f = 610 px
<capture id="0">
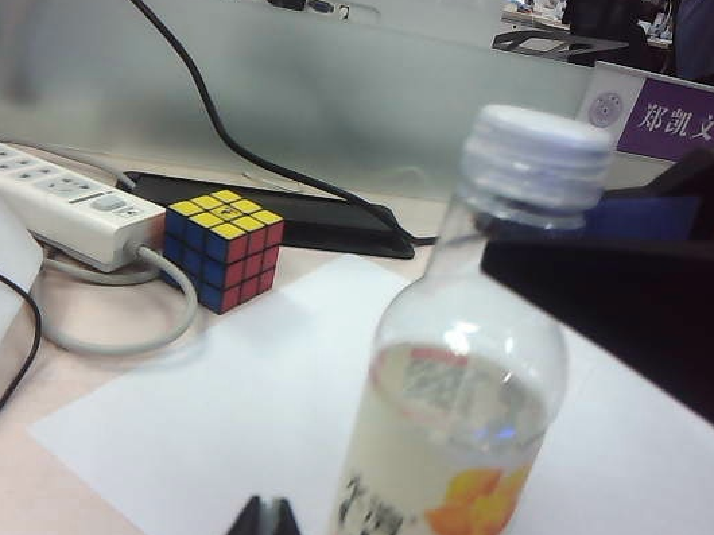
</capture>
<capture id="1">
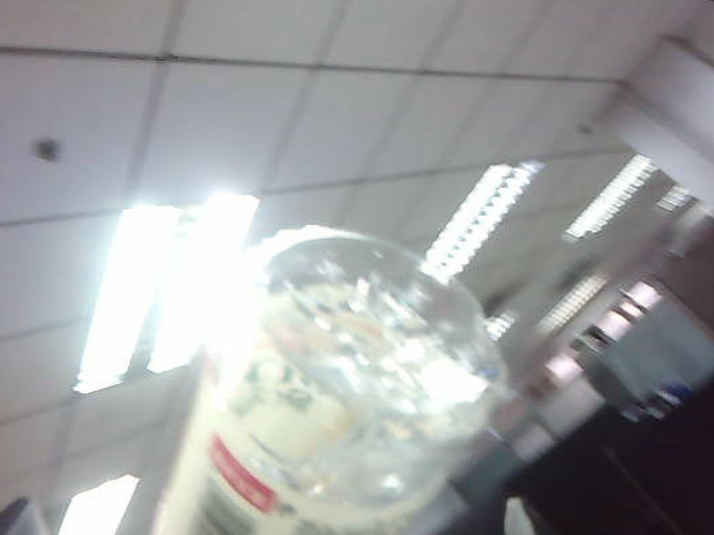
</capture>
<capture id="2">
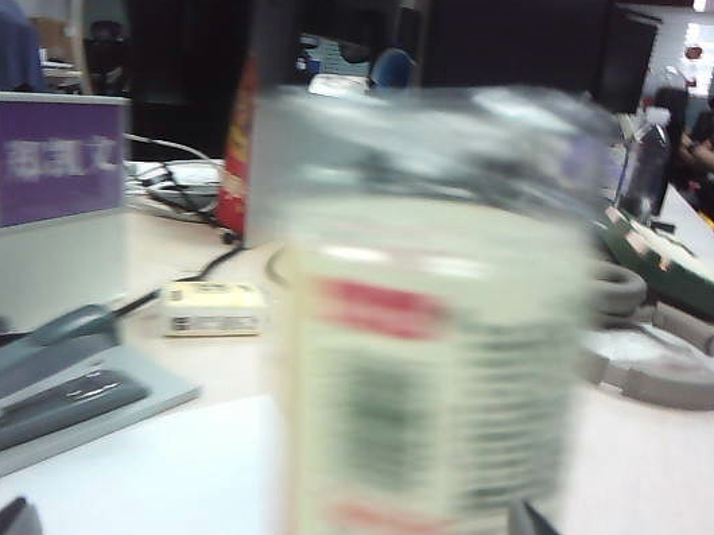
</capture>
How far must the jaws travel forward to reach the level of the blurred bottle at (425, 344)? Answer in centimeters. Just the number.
1.7
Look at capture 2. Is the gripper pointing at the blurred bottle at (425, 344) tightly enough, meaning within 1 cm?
No
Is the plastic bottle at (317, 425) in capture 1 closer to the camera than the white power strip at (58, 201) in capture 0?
Yes
